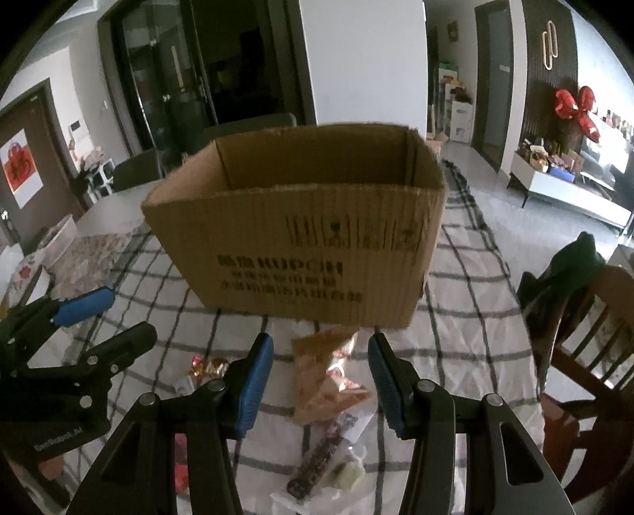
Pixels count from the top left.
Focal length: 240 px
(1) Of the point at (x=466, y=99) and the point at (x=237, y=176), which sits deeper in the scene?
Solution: The point at (x=466, y=99)
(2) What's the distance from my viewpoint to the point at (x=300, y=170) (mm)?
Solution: 267 millimeters
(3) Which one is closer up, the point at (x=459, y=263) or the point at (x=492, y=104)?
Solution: The point at (x=459, y=263)
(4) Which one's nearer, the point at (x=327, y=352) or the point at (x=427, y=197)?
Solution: The point at (x=427, y=197)
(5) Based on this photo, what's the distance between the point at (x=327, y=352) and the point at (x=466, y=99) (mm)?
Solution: 3741 millimeters
